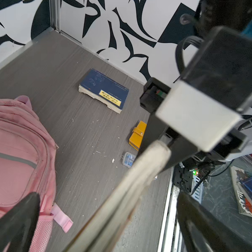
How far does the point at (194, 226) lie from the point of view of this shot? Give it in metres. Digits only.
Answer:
0.086
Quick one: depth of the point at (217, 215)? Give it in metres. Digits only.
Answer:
0.547
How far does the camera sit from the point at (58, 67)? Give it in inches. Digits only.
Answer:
21.1
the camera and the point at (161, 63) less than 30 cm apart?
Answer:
no
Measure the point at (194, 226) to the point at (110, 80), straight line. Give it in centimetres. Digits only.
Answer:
57.2
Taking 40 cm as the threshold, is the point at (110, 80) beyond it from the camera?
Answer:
yes
